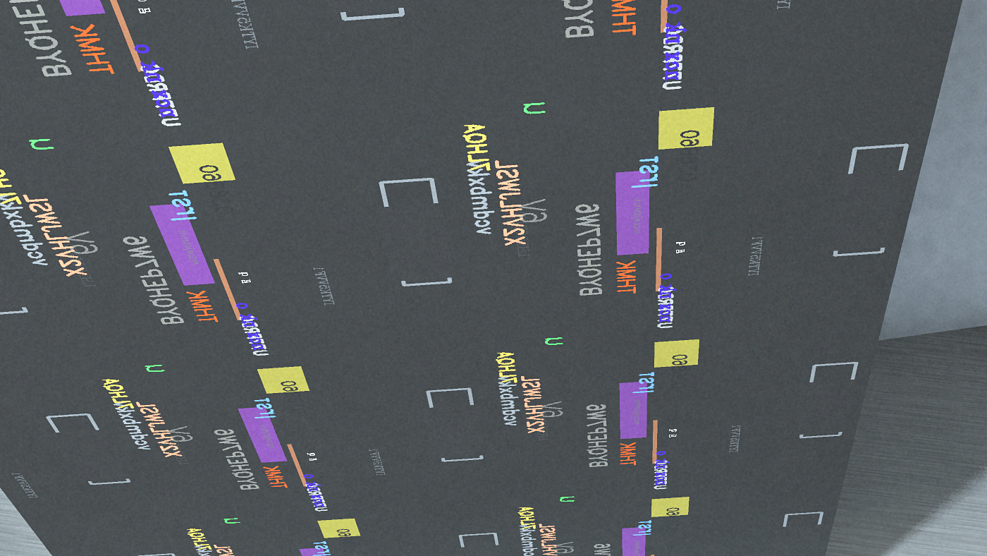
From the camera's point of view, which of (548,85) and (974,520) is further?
(974,520)

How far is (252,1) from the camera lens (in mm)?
252

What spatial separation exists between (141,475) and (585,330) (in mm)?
110

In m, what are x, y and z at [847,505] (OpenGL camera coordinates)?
(0.097, -0.062, -0.498)

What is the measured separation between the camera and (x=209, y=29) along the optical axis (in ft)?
0.845

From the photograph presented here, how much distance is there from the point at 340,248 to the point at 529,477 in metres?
0.105

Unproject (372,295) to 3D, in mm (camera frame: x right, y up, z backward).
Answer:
(-22, -3, -325)

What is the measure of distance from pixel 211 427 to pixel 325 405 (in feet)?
0.083

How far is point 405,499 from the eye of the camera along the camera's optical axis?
1.330ft

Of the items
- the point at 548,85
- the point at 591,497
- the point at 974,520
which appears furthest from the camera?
the point at 974,520

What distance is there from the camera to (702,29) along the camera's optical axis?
262 millimetres

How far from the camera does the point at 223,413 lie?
0.364m

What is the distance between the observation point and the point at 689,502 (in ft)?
1.358

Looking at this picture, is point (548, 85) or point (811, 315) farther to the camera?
point (811, 315)

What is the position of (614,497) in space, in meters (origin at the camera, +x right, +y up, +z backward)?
(0.027, -0.050, -0.410)

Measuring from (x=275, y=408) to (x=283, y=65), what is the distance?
4.50 inches

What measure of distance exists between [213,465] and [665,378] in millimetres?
99

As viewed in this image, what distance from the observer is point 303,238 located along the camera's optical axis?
1.008ft

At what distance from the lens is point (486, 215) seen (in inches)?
11.95

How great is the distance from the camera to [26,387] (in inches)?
13.81

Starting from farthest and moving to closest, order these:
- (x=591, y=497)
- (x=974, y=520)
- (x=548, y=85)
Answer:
(x=974, y=520) → (x=591, y=497) → (x=548, y=85)

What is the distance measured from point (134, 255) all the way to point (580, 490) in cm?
13.5

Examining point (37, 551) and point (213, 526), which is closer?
point (213, 526)
